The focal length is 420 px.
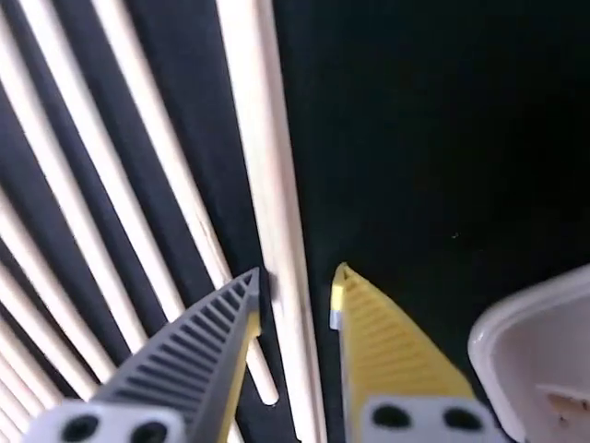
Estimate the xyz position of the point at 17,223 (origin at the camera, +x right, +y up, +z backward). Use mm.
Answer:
(-80, -2, -126)

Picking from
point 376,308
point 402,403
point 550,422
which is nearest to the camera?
point 402,403

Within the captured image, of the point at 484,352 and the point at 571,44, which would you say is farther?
the point at 484,352

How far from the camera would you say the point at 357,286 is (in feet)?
0.37

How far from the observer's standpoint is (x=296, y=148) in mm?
107

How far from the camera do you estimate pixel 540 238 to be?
0.382 ft

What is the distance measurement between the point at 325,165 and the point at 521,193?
52 millimetres

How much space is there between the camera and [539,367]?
0.13 meters

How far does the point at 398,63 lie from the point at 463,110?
20 millimetres

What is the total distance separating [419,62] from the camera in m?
0.10

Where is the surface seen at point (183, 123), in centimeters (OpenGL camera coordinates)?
(-2.6, 2.4, -11.0)

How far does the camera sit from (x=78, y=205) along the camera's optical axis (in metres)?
0.12

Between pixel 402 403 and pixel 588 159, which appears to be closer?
pixel 402 403

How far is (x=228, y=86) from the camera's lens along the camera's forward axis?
10.4 cm

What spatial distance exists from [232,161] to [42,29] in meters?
0.05

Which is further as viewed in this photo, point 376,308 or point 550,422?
point 550,422

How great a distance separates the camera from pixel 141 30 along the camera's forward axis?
9.8cm

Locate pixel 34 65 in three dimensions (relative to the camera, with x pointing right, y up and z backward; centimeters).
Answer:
(-6.2, 3.7, -10.3)

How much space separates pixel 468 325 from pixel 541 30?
86mm

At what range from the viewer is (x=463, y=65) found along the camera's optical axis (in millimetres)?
95

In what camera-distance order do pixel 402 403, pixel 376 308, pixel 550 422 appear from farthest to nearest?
1. pixel 550 422
2. pixel 376 308
3. pixel 402 403

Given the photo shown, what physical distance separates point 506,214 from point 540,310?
0.03 metres

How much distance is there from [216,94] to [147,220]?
44mm
